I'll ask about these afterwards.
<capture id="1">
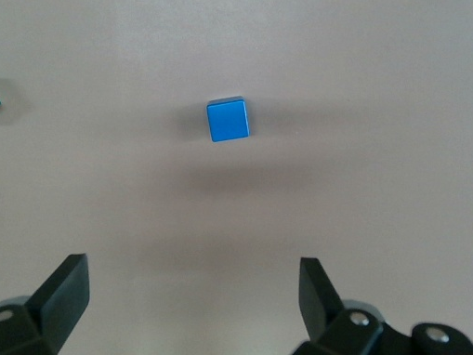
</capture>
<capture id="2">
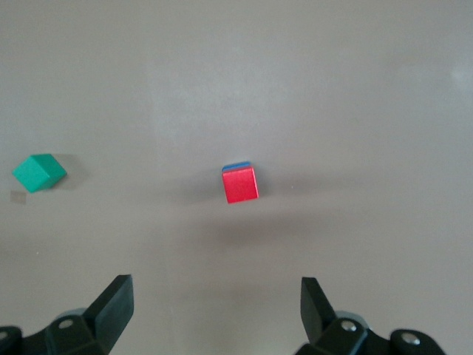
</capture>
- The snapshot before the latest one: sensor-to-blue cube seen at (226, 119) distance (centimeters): 46.4
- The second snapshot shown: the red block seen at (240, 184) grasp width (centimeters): 5.0
